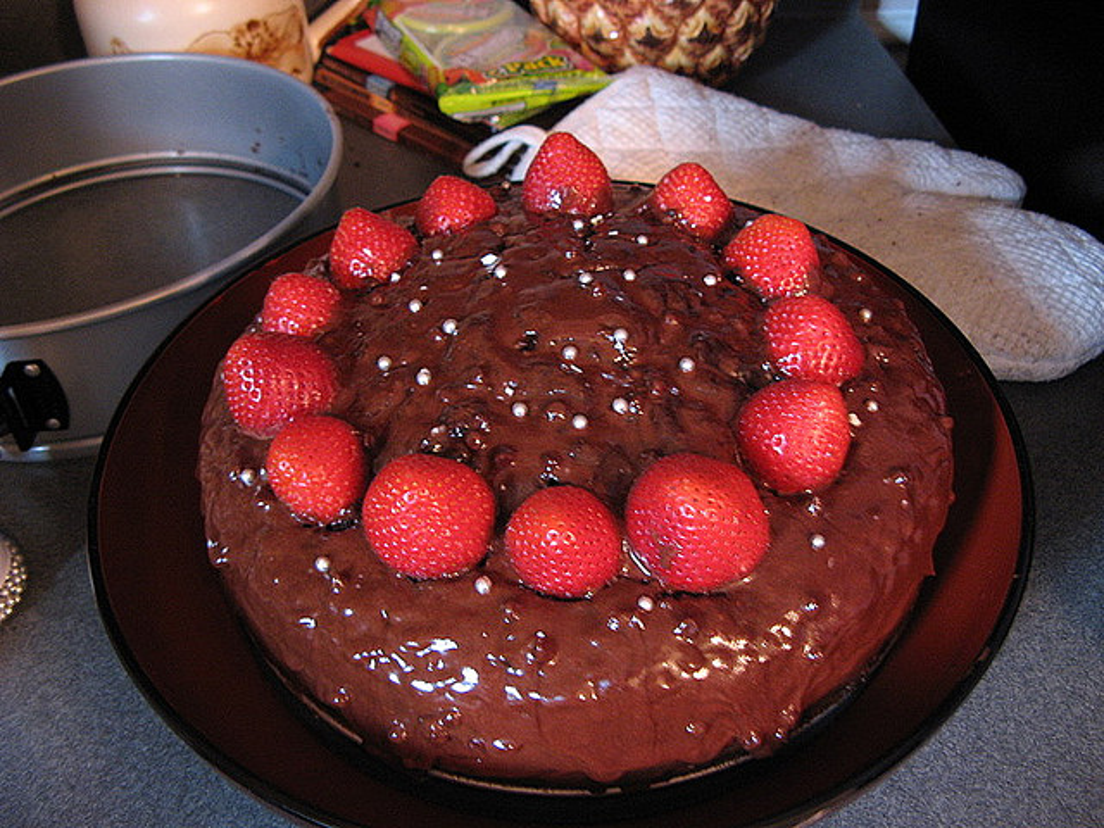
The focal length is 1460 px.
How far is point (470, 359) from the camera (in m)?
0.464
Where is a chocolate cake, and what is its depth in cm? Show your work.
Position in the image: (582, 418)
Opposite edges: (209, 547), (949, 454)
Apparent span = √((949 − 209)² + (547 − 454)²) = 746 px
True span ≈ 22.6 cm
Distance = focal length × true span ÷ apparent span = 1460 × 22.6 ÷ 746 = 44.2 cm
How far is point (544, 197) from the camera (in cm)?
53.3
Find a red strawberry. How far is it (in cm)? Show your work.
Position in the image: (696, 521)
Opposite edges: (633, 483), (759, 559)
Apparent span = √((759 − 633)² + (559 − 483)²) = 147 px
True span ≈ 4.2 cm
Distance = focal length × true span ÷ apparent span = 1460 × 4.2 ÷ 147 = 41.7 cm
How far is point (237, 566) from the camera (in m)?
0.453
